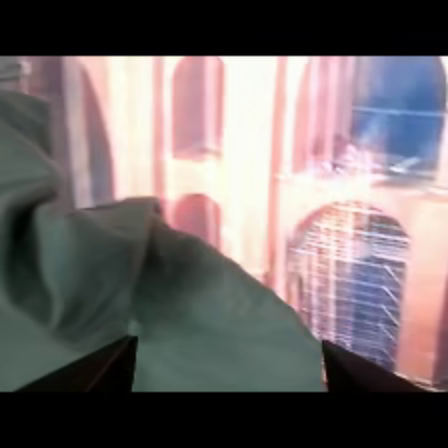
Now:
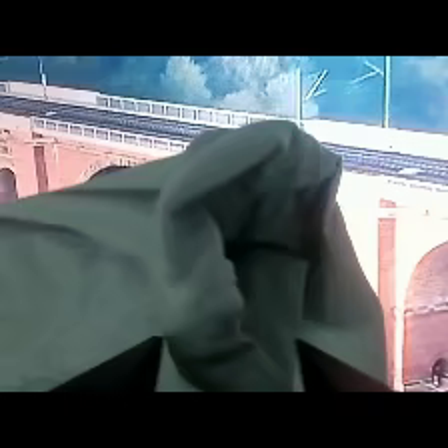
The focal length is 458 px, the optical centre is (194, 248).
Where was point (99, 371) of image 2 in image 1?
on the gripper
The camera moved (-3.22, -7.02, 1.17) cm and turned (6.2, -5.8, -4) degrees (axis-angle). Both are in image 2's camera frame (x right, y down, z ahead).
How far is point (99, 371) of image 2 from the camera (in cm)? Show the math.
Same point in image 1: it moves with the camera, so can't triangulate
Estimated depth: about 12.3 cm
